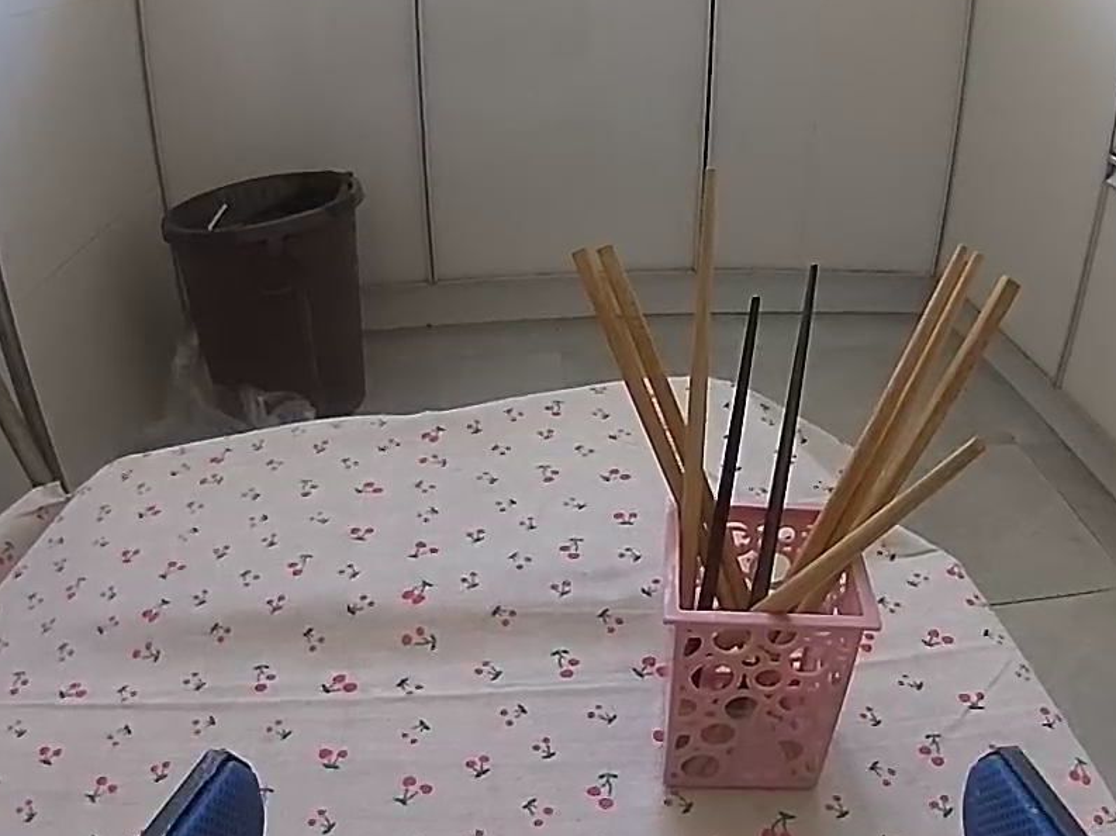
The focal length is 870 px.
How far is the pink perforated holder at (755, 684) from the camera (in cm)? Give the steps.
Real size ≈ 7.0 cm
Edge pixels: (670, 650), (860, 652)
Size in the image = √((860 - 670)² + (652 - 650)²) = 190 px
Distance = focal length · real size / size in the image = 870 · 7.0 / 190 = 32.1 cm
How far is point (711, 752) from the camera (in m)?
0.344
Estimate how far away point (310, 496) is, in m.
0.512
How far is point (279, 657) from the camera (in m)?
0.413
